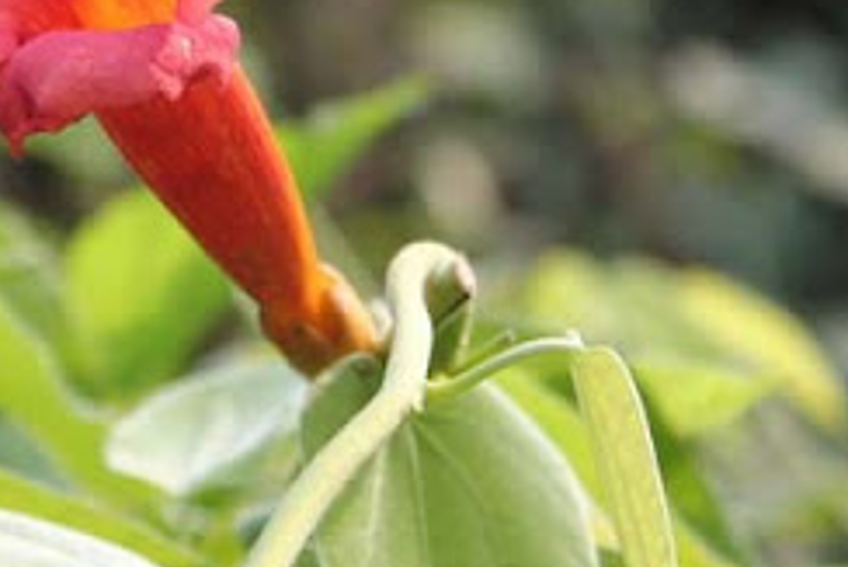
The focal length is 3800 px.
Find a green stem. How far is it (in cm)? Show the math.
Location: (505, 363)
Edges: (432, 391), (578, 335)
Apparent size = sqrt((578 - 432)**2 + (391 - 335)**2) = 156 px
Physical size ~ 1.6 cm
Distance = focal length * physical size / apparent size = 3800 * 1.6 / 156 = 39.0 cm
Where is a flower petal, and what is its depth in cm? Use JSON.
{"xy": [99, 74], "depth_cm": 40.0}
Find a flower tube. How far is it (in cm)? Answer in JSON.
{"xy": [130, 33], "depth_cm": 40.6}
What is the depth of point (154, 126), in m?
0.421
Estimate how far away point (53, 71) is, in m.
0.403
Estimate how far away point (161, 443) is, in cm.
44.1
